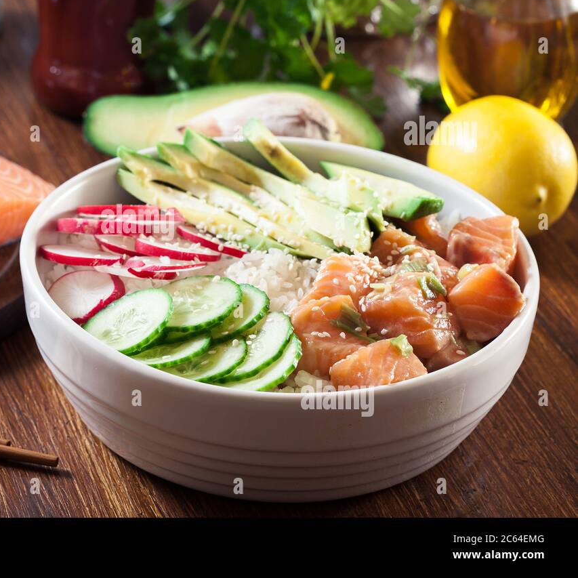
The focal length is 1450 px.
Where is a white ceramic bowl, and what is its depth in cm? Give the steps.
Location: (270, 421)
Endpoints: (49, 364), (499, 396)
Size in the image = √((499 - 49)² + (396 - 364)²) = 451 px
Real size ≈ 14.6 cm
Distance from the camera = focal length · real size / size in the image = 1450 · 14.6 / 451 = 46.9 cm
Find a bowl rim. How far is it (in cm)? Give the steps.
Location: (265, 395)
Endpoints: (22, 278), (537, 299)
Size in the image = √((537 - 22)² + (299 - 278)²) = 515 px
Real size ≈ 17.0 cm
Distance from the camera = focal length · real size / size in the image = 1450 · 17.0 / 515 = 47.9 cm
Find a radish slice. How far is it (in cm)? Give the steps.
Location: (114, 226)
Endpoints: (57, 225), (176, 226)
Size in the image = √((176 - 57)² + (226 - 225)²) = 119 px
Real size ≈ 4.5 cm
Distance from the camera = focal length · real size / size in the image = 1450 · 4.5 / 119 = 54.8 cm
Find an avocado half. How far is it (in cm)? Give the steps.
Location: (183, 106)
Endpoints: (85, 120), (368, 114)
Size in the image = √((368 - 85)² + (120 - 114)²) = 283 px
Real size ≈ 13.4 cm
Distance from the camera = focal length · real size / size in the image = 1450 · 13.4 / 283 = 68.7 cm
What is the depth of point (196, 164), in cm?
57.5
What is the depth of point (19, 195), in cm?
61.9
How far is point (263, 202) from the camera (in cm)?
56.0
